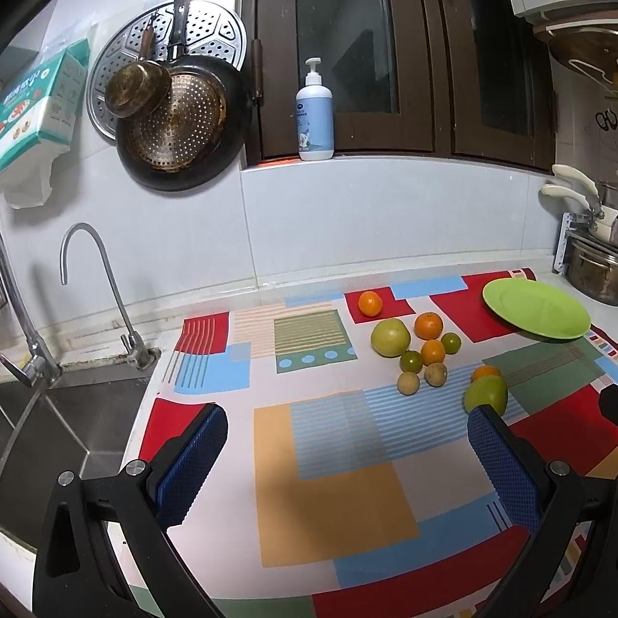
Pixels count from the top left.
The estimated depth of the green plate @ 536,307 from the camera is 46.8 centimetres.
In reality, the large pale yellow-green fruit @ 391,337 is 5.0 centimetres wide.
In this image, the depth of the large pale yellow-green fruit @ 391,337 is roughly 36.2 centimetres.
